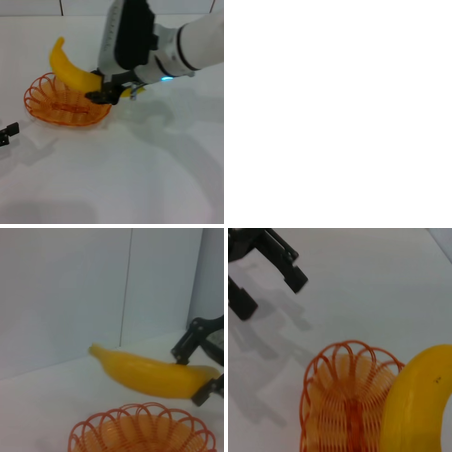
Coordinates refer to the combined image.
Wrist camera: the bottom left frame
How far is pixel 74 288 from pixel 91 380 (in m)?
0.19

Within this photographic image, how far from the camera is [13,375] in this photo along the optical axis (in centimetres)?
54.4

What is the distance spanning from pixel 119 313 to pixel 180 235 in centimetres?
30.5

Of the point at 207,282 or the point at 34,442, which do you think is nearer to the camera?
the point at 34,442

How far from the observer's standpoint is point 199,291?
0.99 metres

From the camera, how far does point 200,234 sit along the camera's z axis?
2.990ft

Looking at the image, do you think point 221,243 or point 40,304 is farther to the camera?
point 221,243

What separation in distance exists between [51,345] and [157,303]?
1.230 ft

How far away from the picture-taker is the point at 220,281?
36.98 inches

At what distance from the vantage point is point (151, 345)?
2.655 ft

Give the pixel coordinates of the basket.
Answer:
(99, 428)

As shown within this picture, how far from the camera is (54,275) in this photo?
1.780ft

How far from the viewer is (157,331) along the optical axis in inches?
34.80

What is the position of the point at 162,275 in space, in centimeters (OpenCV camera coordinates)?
(13.9, -17.9, 81.8)

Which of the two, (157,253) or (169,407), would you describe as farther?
(157,253)

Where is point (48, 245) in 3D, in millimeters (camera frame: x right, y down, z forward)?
(-111, -166, 513)

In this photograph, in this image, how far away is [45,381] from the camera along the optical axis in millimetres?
545

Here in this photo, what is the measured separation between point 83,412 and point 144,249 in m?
0.45
